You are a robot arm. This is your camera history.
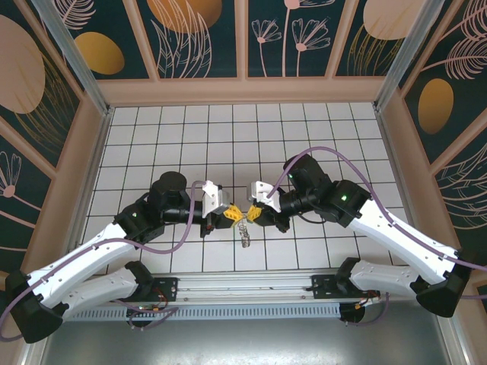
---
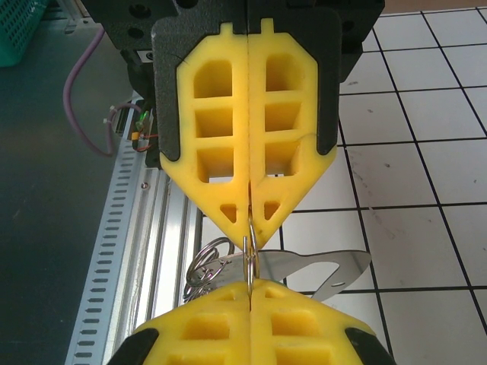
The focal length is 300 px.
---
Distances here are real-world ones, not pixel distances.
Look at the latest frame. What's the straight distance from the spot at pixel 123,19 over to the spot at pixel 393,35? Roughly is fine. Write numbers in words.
fifty-eight centimetres

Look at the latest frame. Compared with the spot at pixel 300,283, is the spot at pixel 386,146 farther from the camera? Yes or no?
yes

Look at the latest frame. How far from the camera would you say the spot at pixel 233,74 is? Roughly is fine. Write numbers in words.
eight centimetres

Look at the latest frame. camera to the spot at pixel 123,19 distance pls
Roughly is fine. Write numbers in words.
ten centimetres

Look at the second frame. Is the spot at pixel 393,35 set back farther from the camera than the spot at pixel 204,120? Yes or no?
yes

